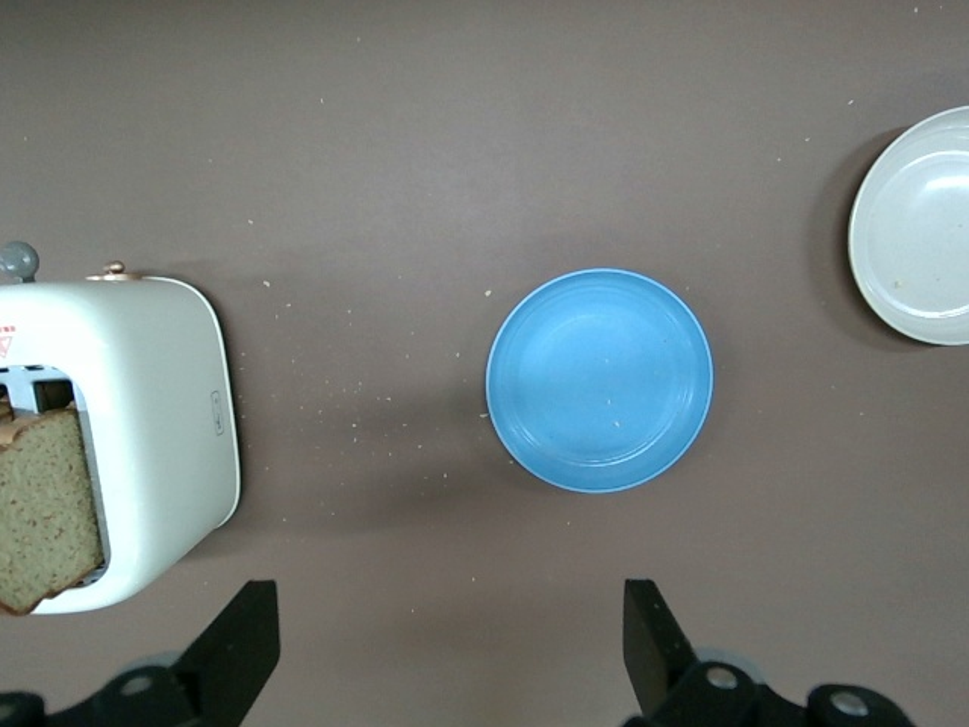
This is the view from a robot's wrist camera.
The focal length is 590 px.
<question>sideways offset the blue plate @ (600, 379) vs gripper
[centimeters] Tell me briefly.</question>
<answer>About 10.9cm right.</answer>
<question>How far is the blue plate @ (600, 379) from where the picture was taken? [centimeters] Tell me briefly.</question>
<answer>I'd say 52.9cm.</answer>
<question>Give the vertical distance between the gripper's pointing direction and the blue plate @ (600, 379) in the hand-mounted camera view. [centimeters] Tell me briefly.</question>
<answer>I'd say 2.1cm up.</answer>
